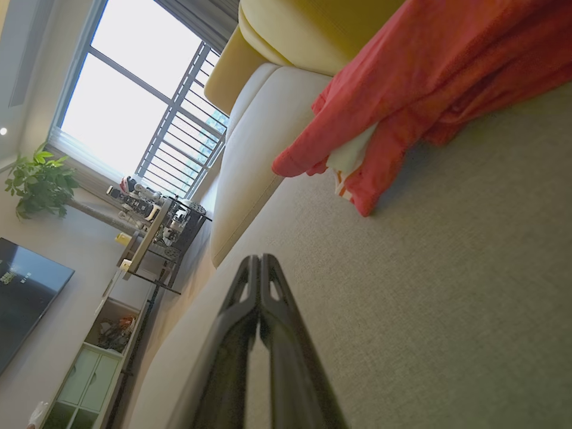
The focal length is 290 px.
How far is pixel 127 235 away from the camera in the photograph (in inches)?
114.53

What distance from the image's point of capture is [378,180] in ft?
0.712

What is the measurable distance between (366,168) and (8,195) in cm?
375.8

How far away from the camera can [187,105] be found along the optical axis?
3.323 m

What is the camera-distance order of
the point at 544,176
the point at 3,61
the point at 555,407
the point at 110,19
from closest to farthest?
the point at 555,407 < the point at 544,176 < the point at 3,61 < the point at 110,19

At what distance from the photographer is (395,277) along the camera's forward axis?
19.4cm

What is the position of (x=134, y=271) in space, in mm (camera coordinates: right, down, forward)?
(-1171, 443, 2172)

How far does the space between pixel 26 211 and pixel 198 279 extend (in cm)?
212.8

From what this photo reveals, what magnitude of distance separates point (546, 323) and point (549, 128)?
100 millimetres

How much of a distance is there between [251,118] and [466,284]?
1182 millimetres

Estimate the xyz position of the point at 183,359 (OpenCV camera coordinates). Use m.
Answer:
(-0.154, 0.219, 0.428)

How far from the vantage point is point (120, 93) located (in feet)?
10.370

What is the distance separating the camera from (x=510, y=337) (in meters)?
0.137

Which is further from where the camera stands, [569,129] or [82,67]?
[82,67]

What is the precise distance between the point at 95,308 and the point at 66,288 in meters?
0.313

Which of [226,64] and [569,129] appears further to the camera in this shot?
[226,64]

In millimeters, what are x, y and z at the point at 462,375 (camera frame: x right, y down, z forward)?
(83, 76, 145)

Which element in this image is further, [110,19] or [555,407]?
[110,19]

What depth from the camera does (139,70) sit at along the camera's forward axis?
3.087 metres

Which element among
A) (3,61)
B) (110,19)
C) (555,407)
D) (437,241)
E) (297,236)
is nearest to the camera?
(555,407)

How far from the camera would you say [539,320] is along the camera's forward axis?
0.432 feet

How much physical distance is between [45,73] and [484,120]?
12.227 feet

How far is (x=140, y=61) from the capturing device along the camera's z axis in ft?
9.971
